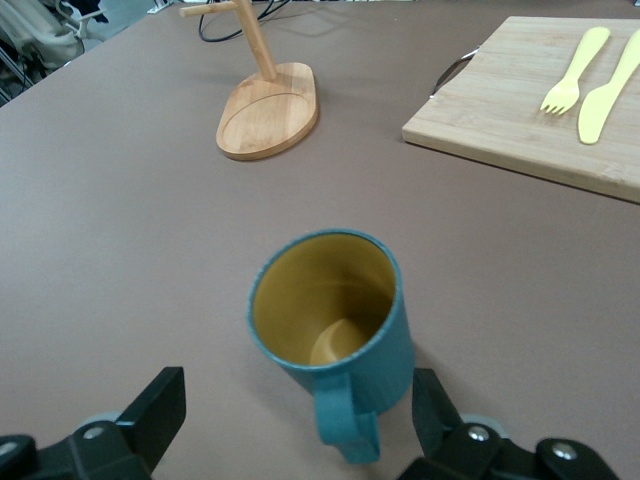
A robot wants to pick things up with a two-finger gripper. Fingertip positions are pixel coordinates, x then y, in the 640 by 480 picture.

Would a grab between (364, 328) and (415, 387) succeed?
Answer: Yes

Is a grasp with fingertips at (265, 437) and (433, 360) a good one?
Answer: No

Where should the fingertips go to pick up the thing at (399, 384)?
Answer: [[265, 366], [412, 289]]

